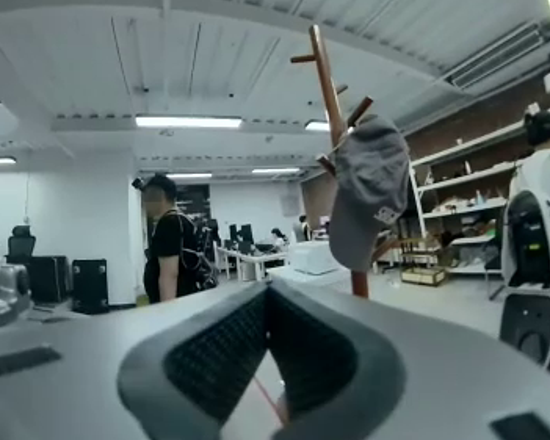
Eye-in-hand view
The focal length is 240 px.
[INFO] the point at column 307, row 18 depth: 149cm
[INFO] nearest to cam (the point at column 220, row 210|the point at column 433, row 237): The point at column 433, row 237
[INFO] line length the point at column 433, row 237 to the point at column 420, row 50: 254cm
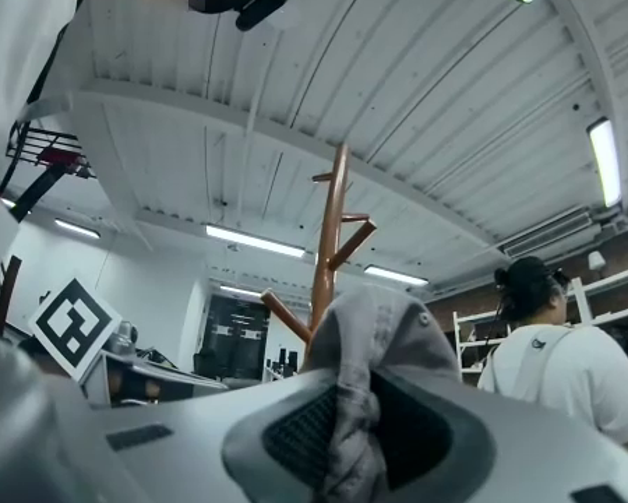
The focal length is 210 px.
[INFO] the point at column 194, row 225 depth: 320cm
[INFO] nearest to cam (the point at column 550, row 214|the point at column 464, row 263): The point at column 550, row 214
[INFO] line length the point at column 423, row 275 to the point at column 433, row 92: 329cm
